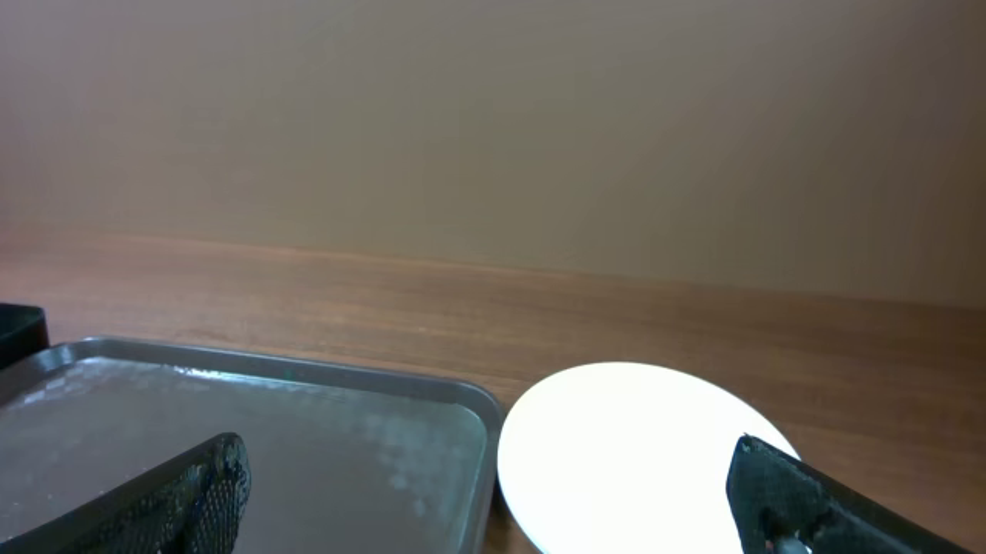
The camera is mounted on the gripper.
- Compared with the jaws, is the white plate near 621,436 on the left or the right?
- The white plate? right.
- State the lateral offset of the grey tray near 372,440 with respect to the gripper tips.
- That's 8.4cm to the left.
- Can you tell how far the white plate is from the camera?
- Its depth is about 36.0cm.
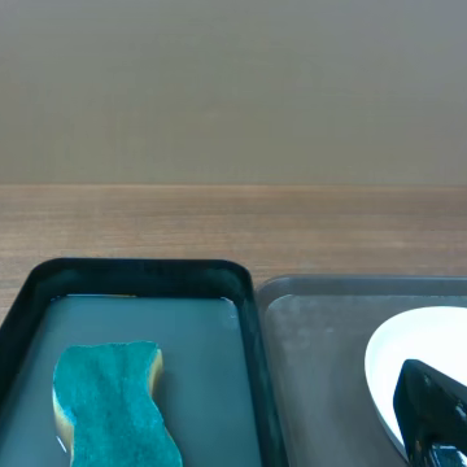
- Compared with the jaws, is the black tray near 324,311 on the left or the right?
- The black tray near 324,311? right.
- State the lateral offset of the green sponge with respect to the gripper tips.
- That's 3.9cm to the left.
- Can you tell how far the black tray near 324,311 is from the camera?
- Its depth is about 37.3cm.
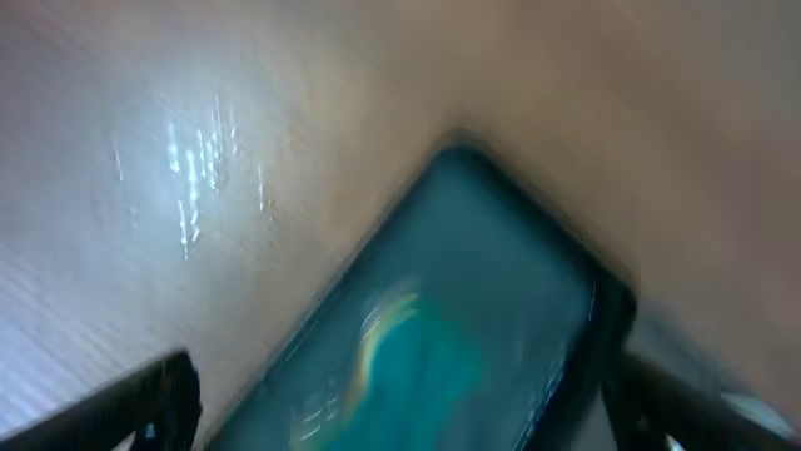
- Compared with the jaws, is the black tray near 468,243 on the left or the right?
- The black tray near 468,243? right.
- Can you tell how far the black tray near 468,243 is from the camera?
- Its depth is about 29.6cm.
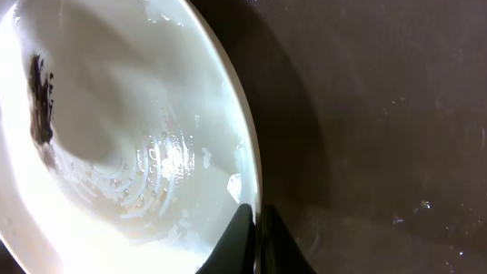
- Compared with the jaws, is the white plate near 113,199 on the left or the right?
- The white plate? left.
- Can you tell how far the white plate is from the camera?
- Its depth is about 13.8cm.
